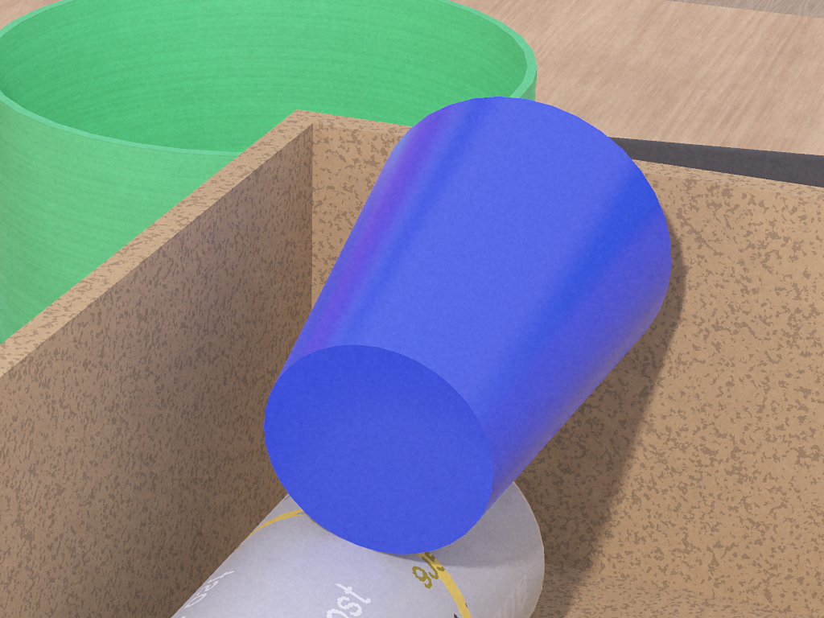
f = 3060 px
> How far into the scene is the cup near <465, 321>, counting from the camera?
A: 1.31 m
B: 0.68 m
B
> How far into the scene is pixel <730, 176>, counting from the camera?
A: 1.60 m
B: 0.38 m
C: 0.18 m
D: 0.78 m
D
> How far into the scene is pixel <502, 330>, counting from the camera?
A: 0.69 m
B: 0.43 m
A
> How far into the scene is pixel <333, 245>, counting from the camera?
A: 1.45 m
B: 0.82 m
C: 0.46 m
D: 0.26 m
B
> How far into the scene is pixel <609, 581>, counting from the camera?
A: 3.71 m
B: 1.75 m
C: 0.82 m
C
